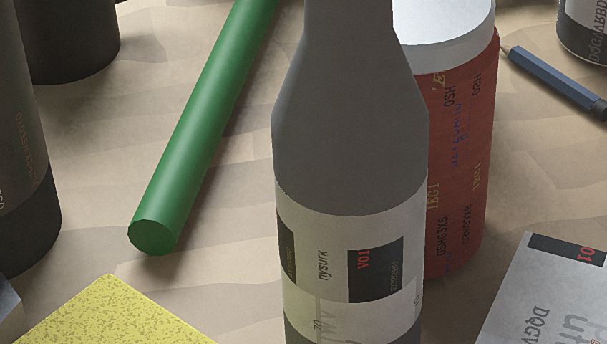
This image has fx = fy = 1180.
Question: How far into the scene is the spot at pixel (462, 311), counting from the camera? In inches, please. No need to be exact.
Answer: 22 in

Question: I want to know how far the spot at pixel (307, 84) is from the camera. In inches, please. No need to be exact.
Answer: 16 in

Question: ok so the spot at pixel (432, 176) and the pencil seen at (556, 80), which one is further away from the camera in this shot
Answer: the pencil seen at (556, 80)

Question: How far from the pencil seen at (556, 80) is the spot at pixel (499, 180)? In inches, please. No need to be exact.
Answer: 3 in

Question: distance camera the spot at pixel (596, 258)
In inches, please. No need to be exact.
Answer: 21 in

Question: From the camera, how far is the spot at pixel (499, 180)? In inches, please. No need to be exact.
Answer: 25 in

